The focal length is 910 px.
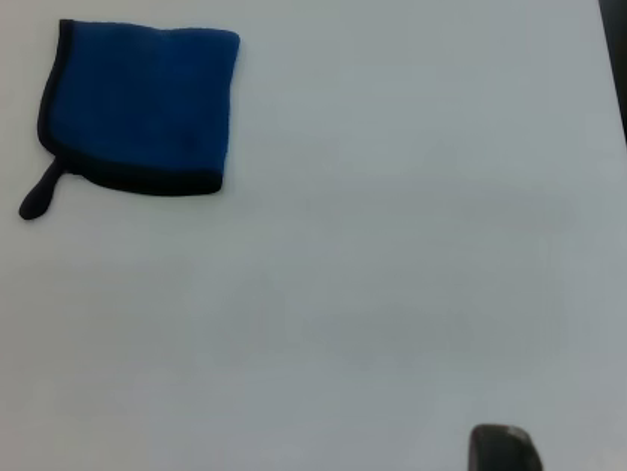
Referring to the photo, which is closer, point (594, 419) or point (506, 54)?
point (594, 419)

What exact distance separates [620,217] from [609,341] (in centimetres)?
8.3

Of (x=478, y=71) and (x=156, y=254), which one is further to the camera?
(x=478, y=71)

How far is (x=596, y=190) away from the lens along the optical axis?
554 millimetres

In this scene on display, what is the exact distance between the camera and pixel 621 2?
3.330 feet

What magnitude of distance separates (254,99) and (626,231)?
0.794 feet

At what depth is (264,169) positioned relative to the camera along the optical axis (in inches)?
21.75

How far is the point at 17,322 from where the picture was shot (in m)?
0.498

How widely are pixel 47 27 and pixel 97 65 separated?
5.3 cm

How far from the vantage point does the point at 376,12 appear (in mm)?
618

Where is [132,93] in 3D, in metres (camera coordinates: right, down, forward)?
(-0.112, -0.088, 0.567)

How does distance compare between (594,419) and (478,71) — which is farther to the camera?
(478,71)

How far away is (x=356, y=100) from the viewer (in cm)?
58.1

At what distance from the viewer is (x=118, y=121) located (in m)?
0.557

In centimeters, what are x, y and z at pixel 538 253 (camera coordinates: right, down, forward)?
(13.2, 1.1, 53.0)

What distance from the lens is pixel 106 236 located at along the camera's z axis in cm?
52.6

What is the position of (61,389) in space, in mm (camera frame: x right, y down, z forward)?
(-132, 81, 480)

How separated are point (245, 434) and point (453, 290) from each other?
0.143 m

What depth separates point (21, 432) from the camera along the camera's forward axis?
1.537ft

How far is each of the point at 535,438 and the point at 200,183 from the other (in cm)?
23.8

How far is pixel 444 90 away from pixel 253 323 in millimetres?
204
